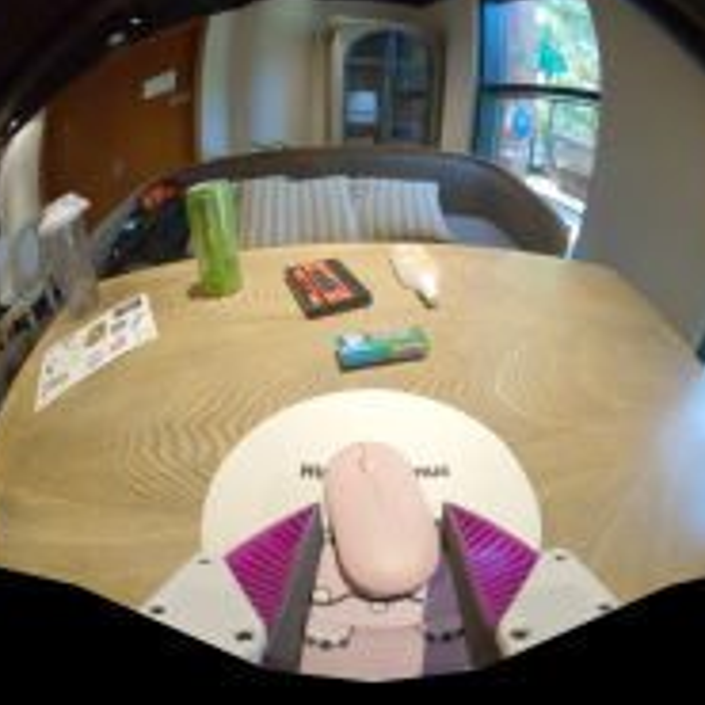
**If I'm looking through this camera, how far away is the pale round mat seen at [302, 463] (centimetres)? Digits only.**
22.6

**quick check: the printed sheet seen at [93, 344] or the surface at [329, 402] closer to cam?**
surface at [329, 402]

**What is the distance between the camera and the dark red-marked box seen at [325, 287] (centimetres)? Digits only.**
39.3

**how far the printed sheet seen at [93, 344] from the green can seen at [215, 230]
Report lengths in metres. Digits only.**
0.231

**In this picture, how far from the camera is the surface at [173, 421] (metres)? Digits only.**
0.257

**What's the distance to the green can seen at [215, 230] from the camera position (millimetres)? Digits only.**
362

